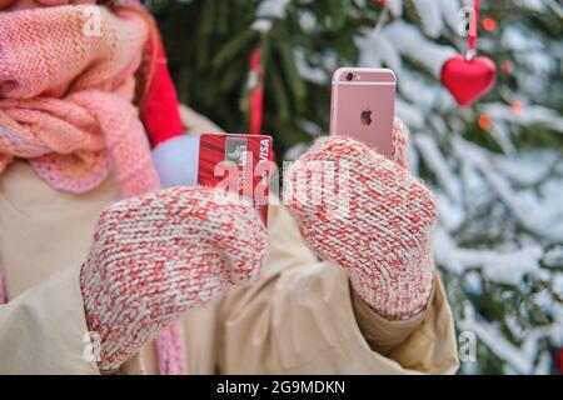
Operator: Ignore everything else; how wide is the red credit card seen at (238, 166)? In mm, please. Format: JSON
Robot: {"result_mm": 59}
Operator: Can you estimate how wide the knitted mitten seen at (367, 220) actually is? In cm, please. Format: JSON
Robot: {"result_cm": 11.4}
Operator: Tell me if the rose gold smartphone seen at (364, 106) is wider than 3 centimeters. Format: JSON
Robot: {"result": true}
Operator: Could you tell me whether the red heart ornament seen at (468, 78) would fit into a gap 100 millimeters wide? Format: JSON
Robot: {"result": true}
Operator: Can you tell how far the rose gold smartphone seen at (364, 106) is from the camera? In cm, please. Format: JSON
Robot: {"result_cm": 107.3}
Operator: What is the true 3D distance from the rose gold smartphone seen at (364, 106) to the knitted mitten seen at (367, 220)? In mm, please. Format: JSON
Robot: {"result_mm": 113}
